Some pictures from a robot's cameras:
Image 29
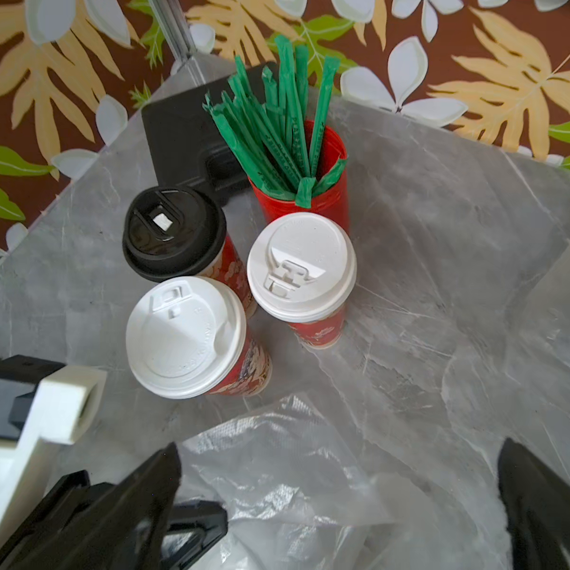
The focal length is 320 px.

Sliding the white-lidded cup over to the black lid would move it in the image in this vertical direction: up.
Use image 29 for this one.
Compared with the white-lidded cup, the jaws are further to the right in the image.
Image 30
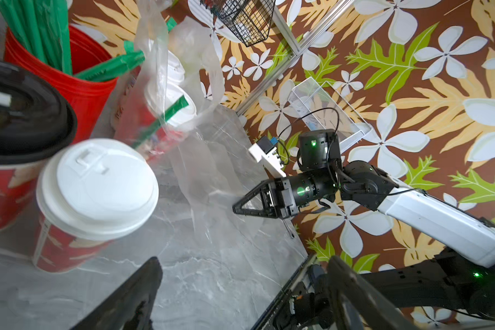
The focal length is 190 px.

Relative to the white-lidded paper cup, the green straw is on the right in the image.
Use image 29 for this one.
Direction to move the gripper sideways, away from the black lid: right.
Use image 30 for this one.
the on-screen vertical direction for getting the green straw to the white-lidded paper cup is down
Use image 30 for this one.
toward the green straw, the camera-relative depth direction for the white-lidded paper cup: farther
